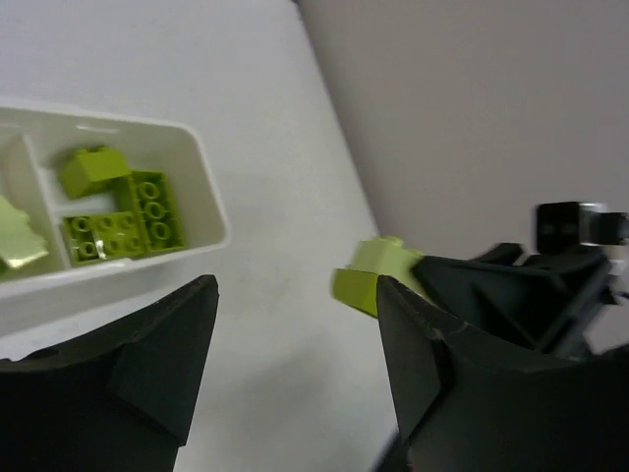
- Is the fingertip distance to the yellow-green lego at column 88, row 174 shorter than 10 centimetres?
- Nope
